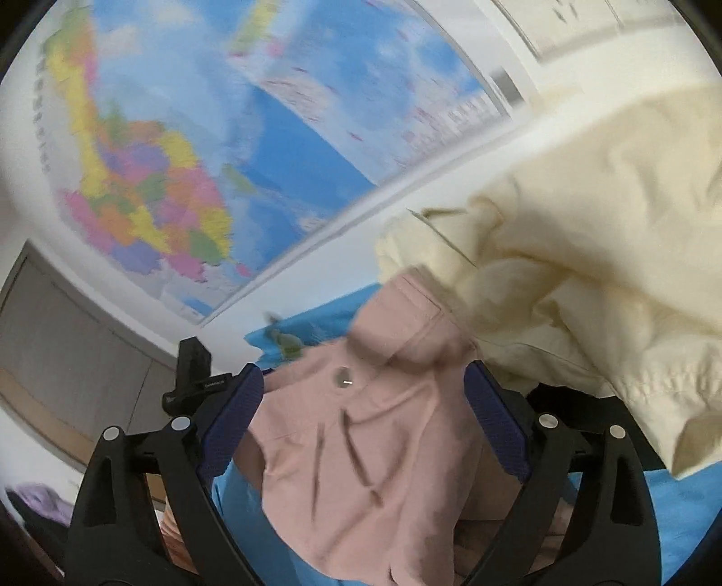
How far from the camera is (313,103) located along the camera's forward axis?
0.603 ft

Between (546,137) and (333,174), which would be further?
(333,174)

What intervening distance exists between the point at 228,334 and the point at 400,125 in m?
0.720

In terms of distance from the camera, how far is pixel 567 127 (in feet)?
0.469

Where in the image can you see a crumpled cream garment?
(587, 271)

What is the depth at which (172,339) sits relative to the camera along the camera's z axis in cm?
104.3

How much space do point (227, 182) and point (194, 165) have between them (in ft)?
0.157

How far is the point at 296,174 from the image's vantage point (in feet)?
0.812

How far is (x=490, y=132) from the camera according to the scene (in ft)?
0.570

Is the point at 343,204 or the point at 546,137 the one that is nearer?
the point at 546,137

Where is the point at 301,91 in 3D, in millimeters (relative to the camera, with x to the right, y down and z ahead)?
(-48, -160, 175)

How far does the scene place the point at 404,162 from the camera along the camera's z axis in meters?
0.217

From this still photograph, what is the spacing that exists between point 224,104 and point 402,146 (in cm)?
16.6

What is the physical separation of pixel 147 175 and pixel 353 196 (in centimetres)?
28.8

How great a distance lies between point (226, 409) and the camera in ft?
0.249

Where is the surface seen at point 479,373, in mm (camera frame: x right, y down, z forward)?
(44, 30, 94)

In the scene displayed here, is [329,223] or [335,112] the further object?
[329,223]

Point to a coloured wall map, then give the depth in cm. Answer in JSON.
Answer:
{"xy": [217, 149], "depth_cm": 23.0}

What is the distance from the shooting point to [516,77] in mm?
128

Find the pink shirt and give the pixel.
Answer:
(361, 451)
